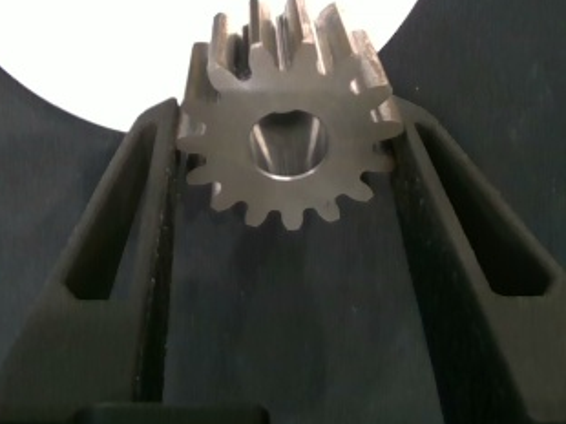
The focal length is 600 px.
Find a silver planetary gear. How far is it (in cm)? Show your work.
Location: (287, 106)
Edge pixels: (185, 91), (398, 134)
Apparent size = sqrt((398 - 185)^2 + (134 - 91)^2) = 217 px
True size ≈ 3.9 cm
Depth = focal length * true size / apparent size = 600 * 3.9 / 217 = 10.8 cm
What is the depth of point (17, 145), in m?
0.175
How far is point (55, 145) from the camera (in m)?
0.174
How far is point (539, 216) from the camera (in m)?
0.168
